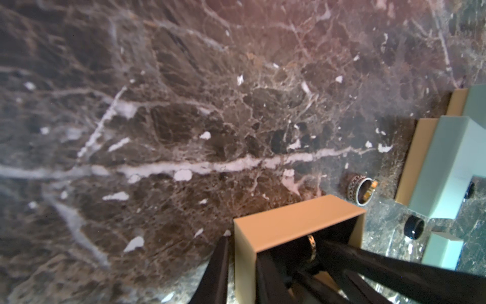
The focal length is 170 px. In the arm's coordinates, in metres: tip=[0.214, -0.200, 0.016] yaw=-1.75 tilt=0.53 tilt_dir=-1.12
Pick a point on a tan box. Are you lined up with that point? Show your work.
Tan box: pixel (264, 230)
Going straight down, the gripper lands at: (238, 244)
Error right in the picture ≈ 0.009 m
Error up in the picture ≈ 0.012 m
Picture right, in the arm's axes = (cos(yaw), sin(yaw)) = (cos(-1.75), sin(-1.75)) = (-0.178, -0.984)
Picture up, in the arm's axes = (-sin(yaw), cos(yaw)) = (0.984, -0.178)
Move = error right × picture right + error up × picture up = 0.009 × (-0.178, -0.984) + 0.012 × (0.984, -0.178) = (0.010, -0.011) m
Target = tip + move = (0.214, -0.200) + (0.010, -0.011) = (0.224, -0.211) m
Distance to move = √(0.010² + (-0.011)²) = 0.015 m
Lined up (within 0.02 m)? 0.015 < 0.02, so yes
